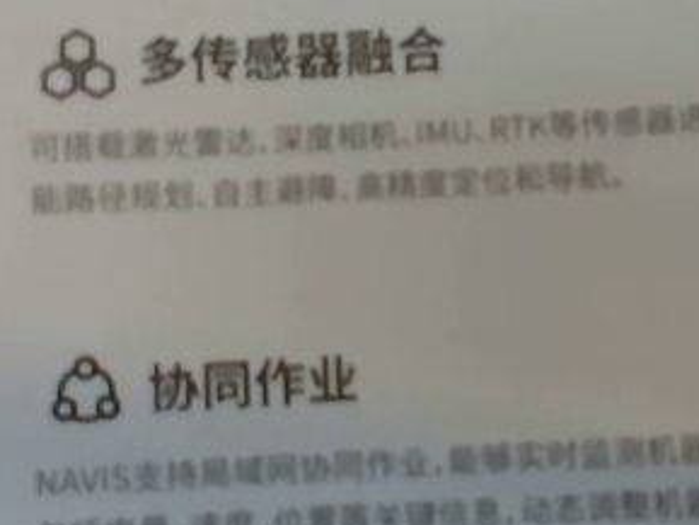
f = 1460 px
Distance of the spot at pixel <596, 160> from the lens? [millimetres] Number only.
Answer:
140
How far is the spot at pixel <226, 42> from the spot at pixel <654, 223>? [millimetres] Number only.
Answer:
45
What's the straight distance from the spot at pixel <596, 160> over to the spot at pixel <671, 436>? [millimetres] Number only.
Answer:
27
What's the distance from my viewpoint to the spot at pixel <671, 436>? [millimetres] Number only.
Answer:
136
